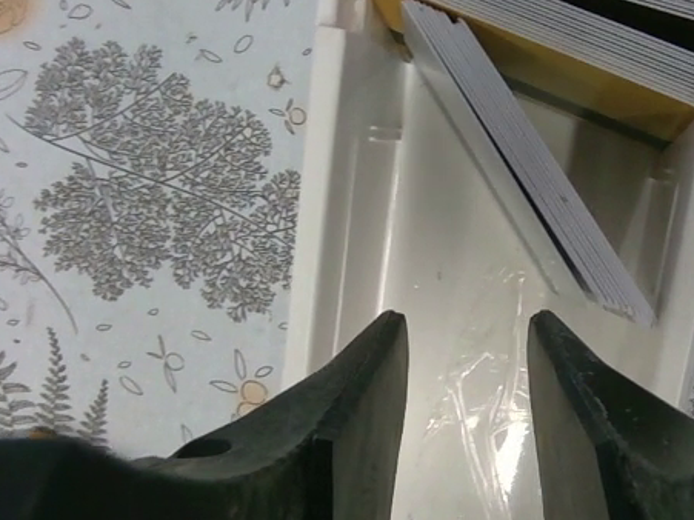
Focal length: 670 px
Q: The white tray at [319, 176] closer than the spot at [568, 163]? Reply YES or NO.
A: YES
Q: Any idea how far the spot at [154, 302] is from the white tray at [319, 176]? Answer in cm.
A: 11.6 cm
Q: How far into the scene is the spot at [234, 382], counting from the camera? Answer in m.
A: 0.249 m
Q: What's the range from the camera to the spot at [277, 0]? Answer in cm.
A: 22.0 cm
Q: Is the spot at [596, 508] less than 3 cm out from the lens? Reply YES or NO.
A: NO
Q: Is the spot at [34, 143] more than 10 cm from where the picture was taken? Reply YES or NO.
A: YES
